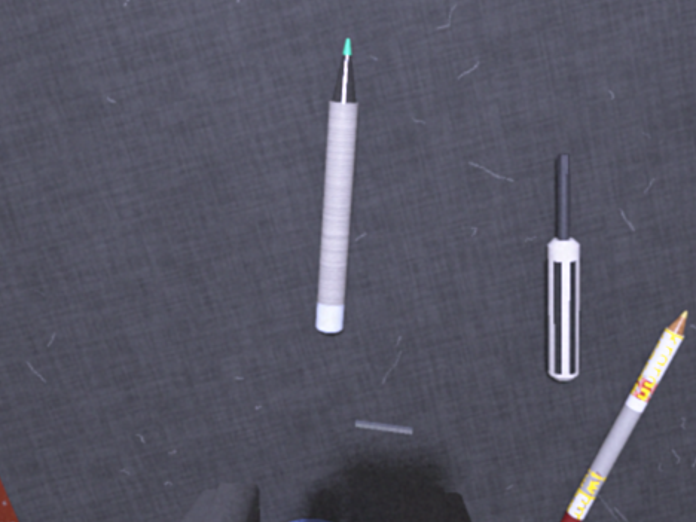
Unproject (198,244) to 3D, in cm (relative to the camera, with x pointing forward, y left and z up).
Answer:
(39.7, 7.9, 0.9)

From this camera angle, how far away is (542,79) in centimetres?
37.4

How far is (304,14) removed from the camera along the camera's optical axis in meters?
0.367

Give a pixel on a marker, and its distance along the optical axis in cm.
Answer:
[338,198], 37.6 cm

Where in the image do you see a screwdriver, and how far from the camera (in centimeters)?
(562,287), 38.4 centimeters

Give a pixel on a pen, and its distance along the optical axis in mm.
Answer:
(622, 427), 412 mm

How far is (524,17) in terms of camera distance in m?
0.367

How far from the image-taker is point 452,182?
388 millimetres

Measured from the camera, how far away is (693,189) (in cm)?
38.8

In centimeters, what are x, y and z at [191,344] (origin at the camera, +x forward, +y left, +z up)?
(41.1, 8.5, -4.5)

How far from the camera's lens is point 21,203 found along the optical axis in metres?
0.392

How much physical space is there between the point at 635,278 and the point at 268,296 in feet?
0.657

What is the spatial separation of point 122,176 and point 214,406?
0.135 m

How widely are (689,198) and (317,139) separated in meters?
0.200

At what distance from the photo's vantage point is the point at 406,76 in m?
0.374

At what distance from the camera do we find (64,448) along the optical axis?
427mm
